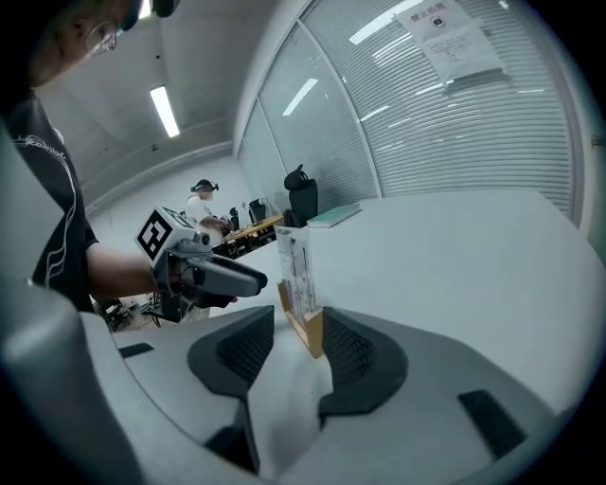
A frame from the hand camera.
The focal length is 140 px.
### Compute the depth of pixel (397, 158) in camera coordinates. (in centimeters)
Around 65.3 centimeters

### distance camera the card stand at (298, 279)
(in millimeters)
Around 151 millimeters

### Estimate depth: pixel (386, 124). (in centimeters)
Around 59.8 centimeters

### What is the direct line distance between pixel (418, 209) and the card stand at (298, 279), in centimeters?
Around 53.4 centimeters

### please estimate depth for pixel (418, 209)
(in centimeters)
Around 42.9 centimeters

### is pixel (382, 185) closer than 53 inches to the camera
Yes

